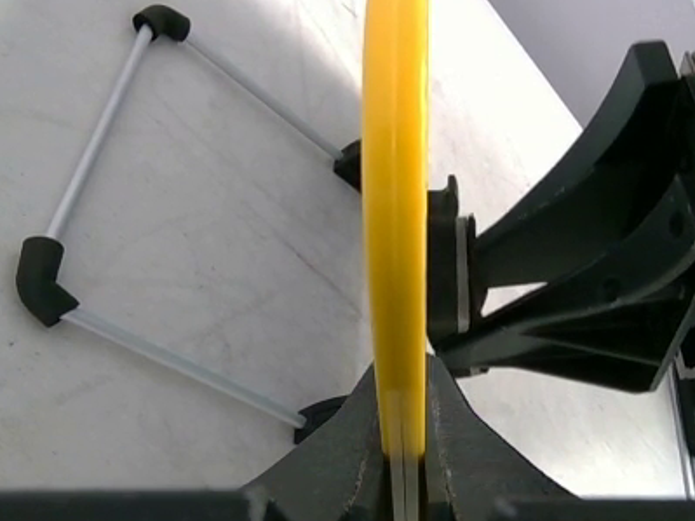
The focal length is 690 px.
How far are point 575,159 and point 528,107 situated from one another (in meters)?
0.41

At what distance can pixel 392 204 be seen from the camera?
0.230 ft

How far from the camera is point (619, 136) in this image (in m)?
0.21

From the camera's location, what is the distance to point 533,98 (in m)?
0.65

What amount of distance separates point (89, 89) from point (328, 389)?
13.9cm

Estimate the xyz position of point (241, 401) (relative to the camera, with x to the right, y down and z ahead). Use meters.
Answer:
(-0.036, 0.048, 0.236)

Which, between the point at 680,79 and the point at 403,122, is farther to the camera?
the point at 680,79

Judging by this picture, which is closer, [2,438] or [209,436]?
[2,438]

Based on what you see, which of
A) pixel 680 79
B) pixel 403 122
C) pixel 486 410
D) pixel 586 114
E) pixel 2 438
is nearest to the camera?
pixel 403 122

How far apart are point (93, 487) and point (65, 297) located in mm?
54

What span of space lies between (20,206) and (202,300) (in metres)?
0.06

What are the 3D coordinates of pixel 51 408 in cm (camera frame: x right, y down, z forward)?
(-7.9, 4.0, 19.0)

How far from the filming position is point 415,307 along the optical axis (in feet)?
0.25

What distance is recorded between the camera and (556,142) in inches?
25.02

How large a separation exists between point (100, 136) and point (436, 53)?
322mm

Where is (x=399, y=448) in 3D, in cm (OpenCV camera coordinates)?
(0.7, 2.6, 9.2)

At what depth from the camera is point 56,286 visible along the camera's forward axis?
20.2 centimetres

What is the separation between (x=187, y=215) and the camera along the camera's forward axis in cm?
25.9

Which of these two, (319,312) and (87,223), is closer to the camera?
(87,223)

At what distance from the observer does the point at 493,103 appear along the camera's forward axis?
0.55 m

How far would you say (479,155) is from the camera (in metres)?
0.48

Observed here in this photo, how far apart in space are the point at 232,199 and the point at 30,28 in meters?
0.09

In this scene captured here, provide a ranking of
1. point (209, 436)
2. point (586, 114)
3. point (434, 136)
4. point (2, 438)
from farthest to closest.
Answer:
point (586, 114), point (434, 136), point (209, 436), point (2, 438)
